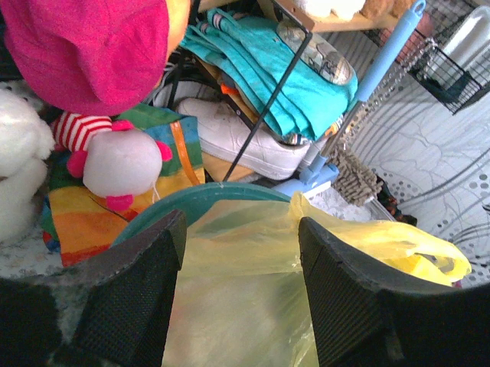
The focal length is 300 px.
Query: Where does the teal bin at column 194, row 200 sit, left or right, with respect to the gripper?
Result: left
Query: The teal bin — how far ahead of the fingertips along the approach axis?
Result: ~0.072 meters
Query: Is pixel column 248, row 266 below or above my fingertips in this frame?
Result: below
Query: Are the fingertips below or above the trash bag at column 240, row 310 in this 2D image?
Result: above
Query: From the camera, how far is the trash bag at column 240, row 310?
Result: ~0.150 meters
